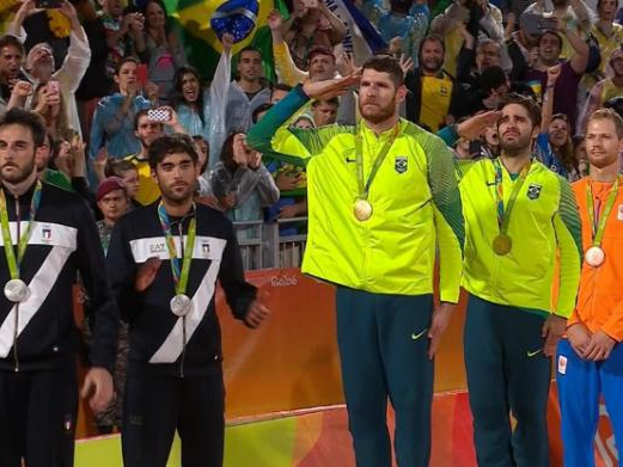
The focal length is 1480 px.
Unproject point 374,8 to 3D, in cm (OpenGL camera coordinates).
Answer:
(65, 231, -1518)

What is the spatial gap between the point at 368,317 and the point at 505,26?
1010 cm

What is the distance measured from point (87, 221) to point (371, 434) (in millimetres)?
1965

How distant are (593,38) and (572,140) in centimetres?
336

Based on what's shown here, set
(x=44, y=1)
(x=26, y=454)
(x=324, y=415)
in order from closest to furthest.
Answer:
(x=26, y=454) → (x=324, y=415) → (x=44, y=1)

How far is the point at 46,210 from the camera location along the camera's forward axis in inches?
271

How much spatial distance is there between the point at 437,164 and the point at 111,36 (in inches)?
214

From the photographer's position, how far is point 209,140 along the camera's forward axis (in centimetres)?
1171

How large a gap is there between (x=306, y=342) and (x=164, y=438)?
116 inches

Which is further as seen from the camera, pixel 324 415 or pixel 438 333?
pixel 324 415

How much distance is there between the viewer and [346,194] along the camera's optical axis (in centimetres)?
784

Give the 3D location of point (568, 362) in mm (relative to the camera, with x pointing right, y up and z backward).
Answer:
(1503, -755, -8661)

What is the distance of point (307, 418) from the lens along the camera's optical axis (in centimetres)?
954

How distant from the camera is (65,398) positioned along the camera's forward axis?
691cm

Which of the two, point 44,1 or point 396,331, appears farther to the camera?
point 44,1

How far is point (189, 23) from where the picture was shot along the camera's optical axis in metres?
13.4

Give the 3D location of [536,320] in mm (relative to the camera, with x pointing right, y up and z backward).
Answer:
(1306, -507, -8604)

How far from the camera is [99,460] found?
862cm

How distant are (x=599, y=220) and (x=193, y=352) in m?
2.64

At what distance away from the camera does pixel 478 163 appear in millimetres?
8819

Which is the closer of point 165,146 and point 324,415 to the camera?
point 165,146

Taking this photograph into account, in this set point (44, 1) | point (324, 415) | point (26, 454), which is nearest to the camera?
point (26, 454)

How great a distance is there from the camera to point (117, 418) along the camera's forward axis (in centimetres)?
905
